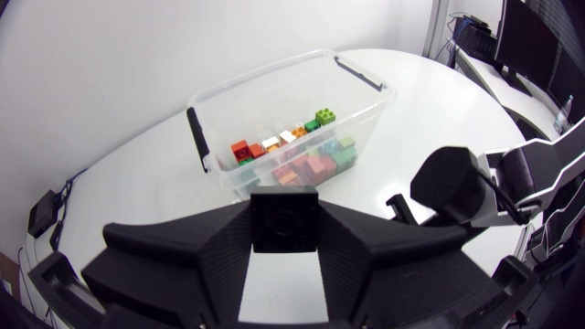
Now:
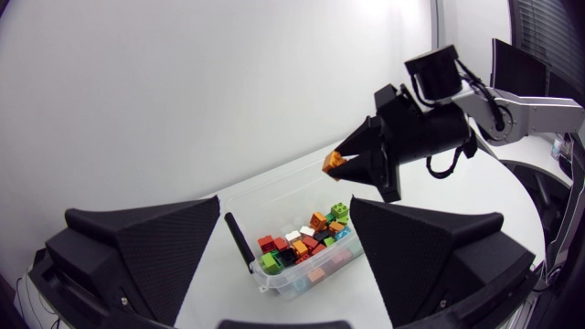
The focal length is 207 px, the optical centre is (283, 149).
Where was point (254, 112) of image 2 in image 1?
[236, 19]
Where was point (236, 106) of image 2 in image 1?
[216, 13]
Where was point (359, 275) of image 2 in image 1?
[344, 191]
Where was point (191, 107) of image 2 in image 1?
[168, 18]
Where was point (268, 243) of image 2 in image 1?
[242, 149]
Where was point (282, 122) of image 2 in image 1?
[268, 30]
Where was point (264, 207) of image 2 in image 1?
[237, 106]
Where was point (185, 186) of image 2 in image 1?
[164, 102]
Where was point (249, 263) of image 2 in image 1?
[202, 158]
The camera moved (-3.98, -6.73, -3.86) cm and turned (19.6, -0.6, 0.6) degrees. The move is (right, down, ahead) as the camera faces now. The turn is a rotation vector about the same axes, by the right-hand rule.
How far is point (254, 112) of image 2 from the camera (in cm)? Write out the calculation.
Same point in image 1: (236, 19)
Lens distortion: too large to triangulate
Depth by eye ≈ 63.1 cm
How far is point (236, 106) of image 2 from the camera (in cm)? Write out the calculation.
Same point in image 1: (216, 13)
Lens distortion: too large to triangulate
Depth by eye ≈ 59.3 cm
